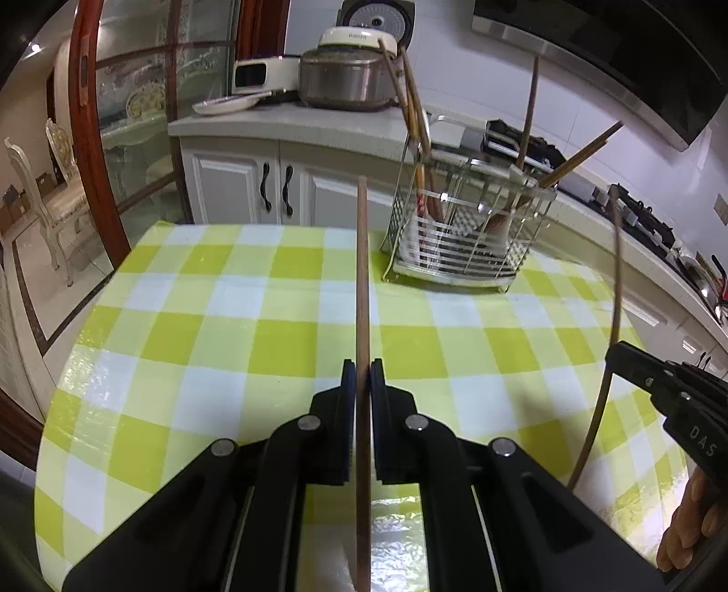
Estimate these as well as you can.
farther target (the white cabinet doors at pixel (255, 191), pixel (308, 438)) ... the white cabinet doors at pixel (255, 191)
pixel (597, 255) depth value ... 41.1 cm
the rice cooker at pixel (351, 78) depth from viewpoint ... 53.9 cm
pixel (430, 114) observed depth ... 78.4 cm
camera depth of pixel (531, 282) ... 35.2 cm
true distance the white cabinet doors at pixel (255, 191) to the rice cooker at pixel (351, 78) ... 38.1 cm
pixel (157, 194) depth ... 75.0 cm
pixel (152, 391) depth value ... 17.7 cm
